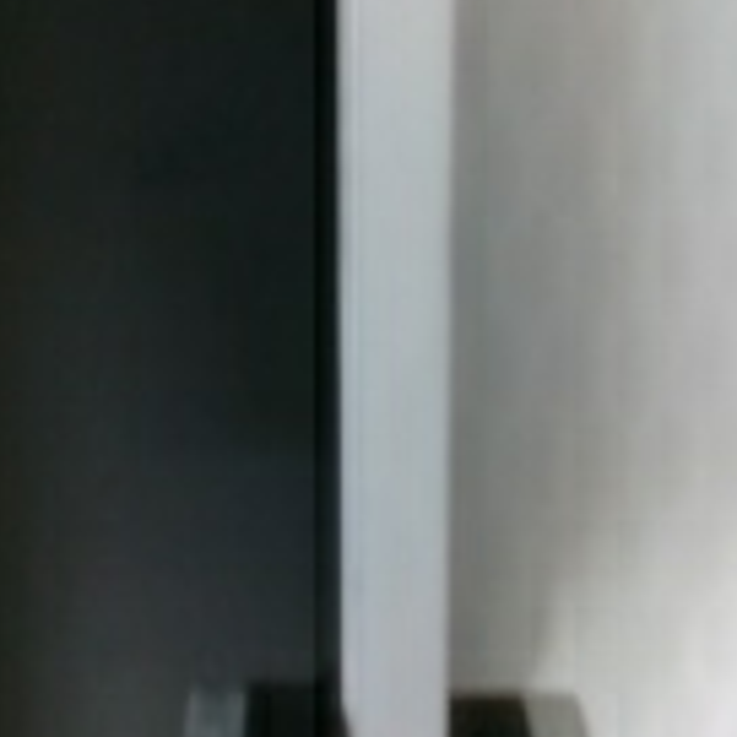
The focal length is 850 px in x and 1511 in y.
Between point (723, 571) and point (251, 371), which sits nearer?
point (723, 571)

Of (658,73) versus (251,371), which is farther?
(251,371)

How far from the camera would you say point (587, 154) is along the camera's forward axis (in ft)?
0.258

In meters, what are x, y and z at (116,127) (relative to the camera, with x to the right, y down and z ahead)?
(-0.030, -0.016, 0.101)

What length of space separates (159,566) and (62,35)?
39mm

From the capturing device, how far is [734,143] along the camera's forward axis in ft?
0.257

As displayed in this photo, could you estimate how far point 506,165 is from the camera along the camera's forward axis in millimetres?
79

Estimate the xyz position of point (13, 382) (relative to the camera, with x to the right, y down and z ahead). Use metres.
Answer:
(-0.045, 0.001, 0.107)

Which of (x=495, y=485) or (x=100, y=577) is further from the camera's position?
(x=100, y=577)

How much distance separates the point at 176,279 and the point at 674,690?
0.061 metres

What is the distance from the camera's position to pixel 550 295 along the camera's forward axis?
0.265 ft

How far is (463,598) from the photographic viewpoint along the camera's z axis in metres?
0.085

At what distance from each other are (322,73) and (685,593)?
5.0 cm

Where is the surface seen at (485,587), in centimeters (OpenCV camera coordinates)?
(1.1, 1.2, 8.5)

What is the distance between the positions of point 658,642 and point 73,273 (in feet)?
0.231

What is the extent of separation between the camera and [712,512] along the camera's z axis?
0.084 meters

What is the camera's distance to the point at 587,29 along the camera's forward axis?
77mm

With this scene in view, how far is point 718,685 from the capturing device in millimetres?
87

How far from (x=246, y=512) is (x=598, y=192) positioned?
50 mm

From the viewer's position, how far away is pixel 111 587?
0.363 feet
